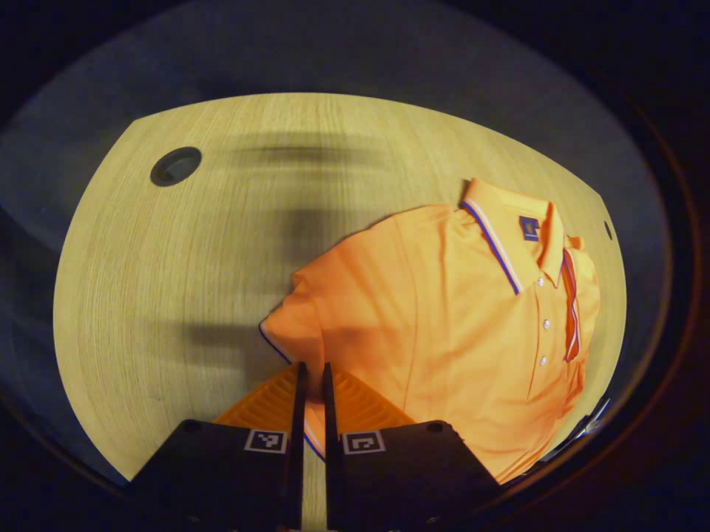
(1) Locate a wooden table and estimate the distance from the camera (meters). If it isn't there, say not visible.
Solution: (172, 281), 0.138 meters
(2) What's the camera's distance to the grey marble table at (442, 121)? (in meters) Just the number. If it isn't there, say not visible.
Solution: not visible
